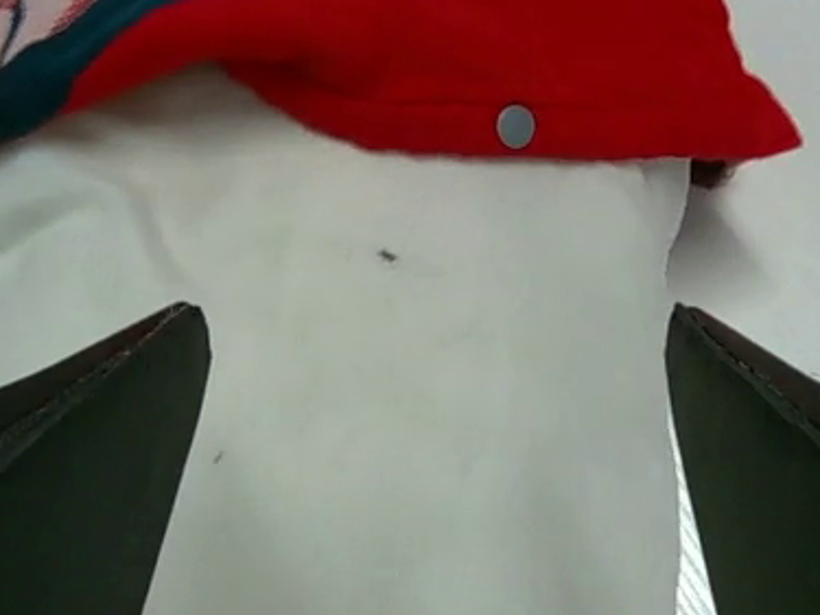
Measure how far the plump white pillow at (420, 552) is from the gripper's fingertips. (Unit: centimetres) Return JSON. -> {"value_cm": 10.5}
